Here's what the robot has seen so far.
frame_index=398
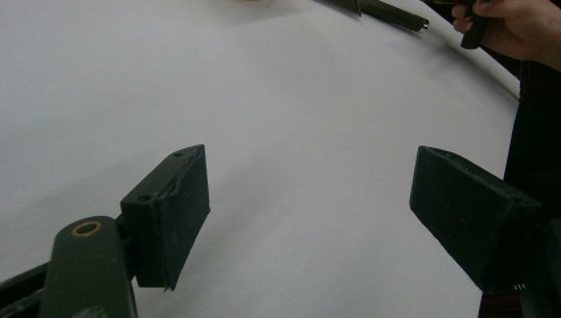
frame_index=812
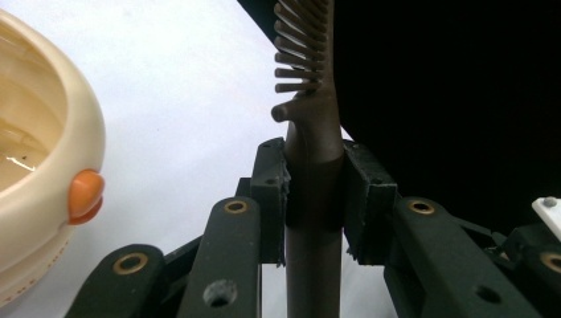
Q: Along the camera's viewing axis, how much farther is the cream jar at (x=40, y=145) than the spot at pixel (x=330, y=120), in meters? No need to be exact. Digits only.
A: 0.06
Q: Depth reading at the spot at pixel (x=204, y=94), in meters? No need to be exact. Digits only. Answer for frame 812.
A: 0.28
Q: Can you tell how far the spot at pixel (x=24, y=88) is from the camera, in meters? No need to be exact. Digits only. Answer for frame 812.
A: 0.12
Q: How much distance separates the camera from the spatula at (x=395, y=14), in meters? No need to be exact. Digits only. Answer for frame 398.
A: 0.38
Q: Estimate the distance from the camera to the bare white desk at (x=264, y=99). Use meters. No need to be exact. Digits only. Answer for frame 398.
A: 0.21
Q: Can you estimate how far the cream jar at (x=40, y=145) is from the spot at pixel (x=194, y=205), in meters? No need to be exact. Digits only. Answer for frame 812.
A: 0.10
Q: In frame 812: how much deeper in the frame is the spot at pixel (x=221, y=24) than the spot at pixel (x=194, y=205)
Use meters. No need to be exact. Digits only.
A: 0.14
